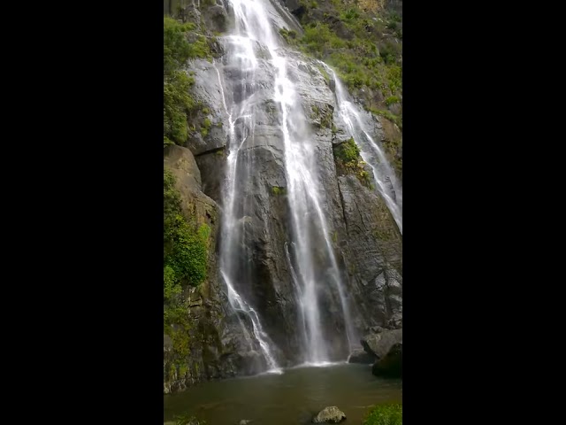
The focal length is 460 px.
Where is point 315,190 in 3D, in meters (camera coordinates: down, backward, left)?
(-0.63, -13.42, -0.94)

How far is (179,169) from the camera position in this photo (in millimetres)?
11195

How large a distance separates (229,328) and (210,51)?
8.97m

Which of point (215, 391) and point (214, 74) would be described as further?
point (214, 74)

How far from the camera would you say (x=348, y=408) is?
8.01m

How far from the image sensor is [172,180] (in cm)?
1026

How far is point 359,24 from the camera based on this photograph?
71.5 ft

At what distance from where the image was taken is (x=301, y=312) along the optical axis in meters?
11.7

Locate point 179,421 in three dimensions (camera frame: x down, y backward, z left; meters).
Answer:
(3.24, -7.17, 1.61)

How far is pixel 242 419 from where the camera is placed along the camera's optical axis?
7.76 meters

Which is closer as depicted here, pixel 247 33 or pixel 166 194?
pixel 166 194

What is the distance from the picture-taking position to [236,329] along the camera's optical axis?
34.5 feet

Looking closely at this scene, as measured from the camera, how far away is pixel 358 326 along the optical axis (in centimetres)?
1231

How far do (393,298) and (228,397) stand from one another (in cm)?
591

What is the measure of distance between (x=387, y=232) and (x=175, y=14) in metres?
10.6

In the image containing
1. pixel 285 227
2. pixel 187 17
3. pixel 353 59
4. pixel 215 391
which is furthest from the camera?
pixel 353 59

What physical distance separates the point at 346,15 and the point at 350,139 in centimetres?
965

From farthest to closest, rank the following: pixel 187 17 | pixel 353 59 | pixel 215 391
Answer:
pixel 353 59
pixel 187 17
pixel 215 391

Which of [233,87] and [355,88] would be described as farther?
[355,88]

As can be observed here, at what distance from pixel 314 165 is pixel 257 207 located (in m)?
2.60

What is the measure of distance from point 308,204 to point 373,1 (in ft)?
49.9

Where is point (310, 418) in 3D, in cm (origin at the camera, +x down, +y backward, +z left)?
(338, -759, -46)

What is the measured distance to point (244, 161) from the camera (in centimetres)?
1284
